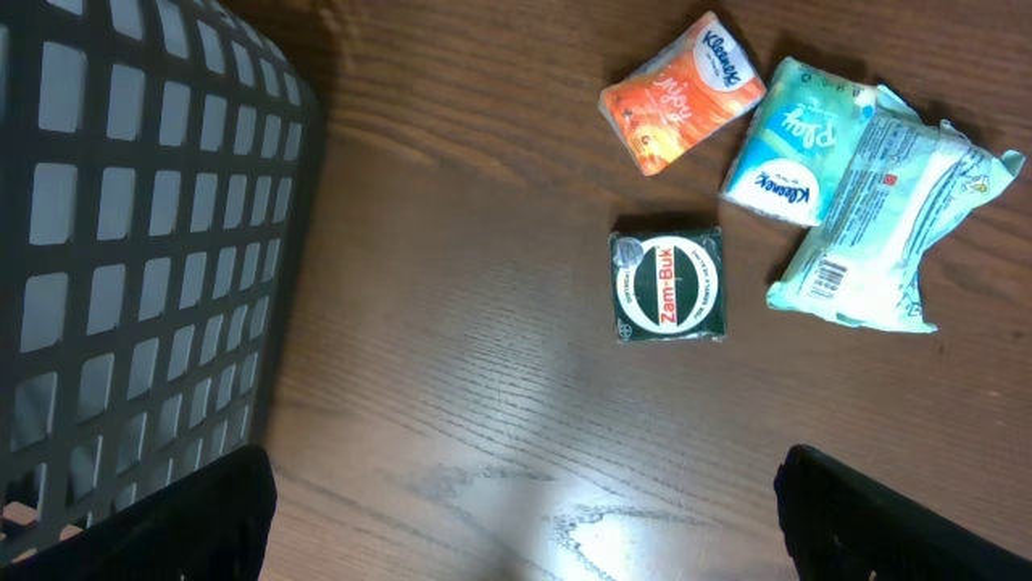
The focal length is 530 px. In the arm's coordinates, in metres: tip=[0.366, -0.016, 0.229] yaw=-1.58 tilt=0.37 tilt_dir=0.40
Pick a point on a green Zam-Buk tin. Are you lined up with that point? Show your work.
Green Zam-Buk tin: at (668, 265)
Going straight down, the gripper lands at: (576, 299)
Error right in the image ~ 0.052 m
Error up in the image ~ 0.024 m
Image right, in the arm's axes = (cos(yaw), sin(yaw)) = (cos(-1.58), sin(-1.58)) = (-0.009, -1.000)
Image up, in the arm's axes = (-sin(yaw), cos(yaw)) = (1.000, -0.009)
Move = error right * image right + error up * image up = 0.052 * (-0.009, -1.000) + 0.024 * (1.000, -0.009) = (0.024, -0.052) m
New position = tip + move = (0.366, -0.016) + (0.024, -0.052) = (0.390, -0.068) m
Distance to move = sqrt(0.024**2 + (-0.052)**2) = 0.057 m
Lined up (within 0.02 m)? 0.057 >= 0.02, so no
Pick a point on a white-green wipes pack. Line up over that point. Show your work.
White-green wipes pack: at (919, 178)
Going straight down, the gripper lands at: (576, 299)
Error right in the image ~ 0.168 m
Error up in the image ~ 0.071 m
Image right, in the arm's axes = (cos(yaw), sin(yaw)) = (cos(-1.58), sin(-1.58)) = (-0.009, -1.000)
Image up, in the arm's axes = (-sin(yaw), cos(yaw)) = (1.000, -0.009)
Move = error right * image right + error up * image up = 0.168 * (-0.009, -1.000) + 0.071 * (1.000, -0.009) = (0.069, -0.169) m
New position = tip + move = (0.366, -0.016) + (0.069, -0.169) = (0.435, -0.185) m
Distance to move = sqrt(0.069**2 + (-0.169)**2) = 0.183 m
Lined up before moving (within 0.02 m)? 0.183 >= 0.02, so no
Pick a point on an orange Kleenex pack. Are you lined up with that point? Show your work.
Orange Kleenex pack: at (697, 86)
Going straight down, the gripper lands at: (576, 299)
Error right in the image ~ 0.062 m
Error up in the image ~ 0.118 m
Image right, in the arm's axes = (cos(yaw), sin(yaw)) = (cos(-1.58), sin(-1.58)) = (-0.009, -1.000)
Image up, in the arm's axes = (-sin(yaw), cos(yaw)) = (1.000, -0.009)
Move = error right * image right + error up * image up = 0.062 * (-0.009, -1.000) + 0.118 * (1.000, -0.009) = (0.117, -0.063) m
New position = tip + move = (0.366, -0.016) + (0.117, -0.063) = (0.483, -0.079) m
Distance to move = sqrt(0.117**2 + (-0.063)**2) = 0.133 m
Lined up (within 0.02 m)? 0.133 >= 0.02, so no
